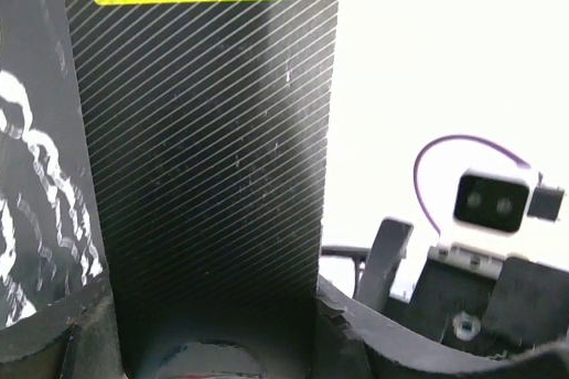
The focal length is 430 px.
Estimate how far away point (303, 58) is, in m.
0.08
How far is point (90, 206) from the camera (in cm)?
31.9
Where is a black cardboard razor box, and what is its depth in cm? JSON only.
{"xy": [204, 45], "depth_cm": 8.4}
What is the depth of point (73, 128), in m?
0.30
